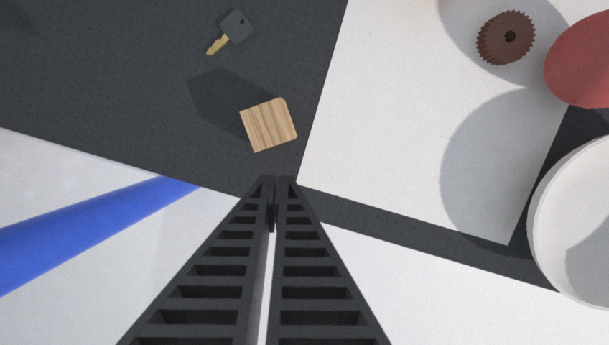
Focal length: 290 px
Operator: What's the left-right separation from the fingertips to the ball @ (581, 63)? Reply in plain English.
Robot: Maybe 19.7 cm to the right.
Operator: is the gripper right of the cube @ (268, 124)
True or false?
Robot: True
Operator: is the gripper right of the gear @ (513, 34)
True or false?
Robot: False
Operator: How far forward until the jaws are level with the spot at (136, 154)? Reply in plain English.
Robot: Around 12.6 cm to go.
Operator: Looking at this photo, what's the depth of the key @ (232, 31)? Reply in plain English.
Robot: It's roughly 24.7 cm from the lens.
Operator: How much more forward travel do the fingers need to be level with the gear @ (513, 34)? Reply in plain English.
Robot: The gear @ (513, 34) is 14.8 cm ahead.
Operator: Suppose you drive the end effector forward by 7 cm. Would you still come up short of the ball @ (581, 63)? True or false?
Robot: True
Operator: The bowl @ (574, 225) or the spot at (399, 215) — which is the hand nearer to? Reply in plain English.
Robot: That's the spot at (399, 215).
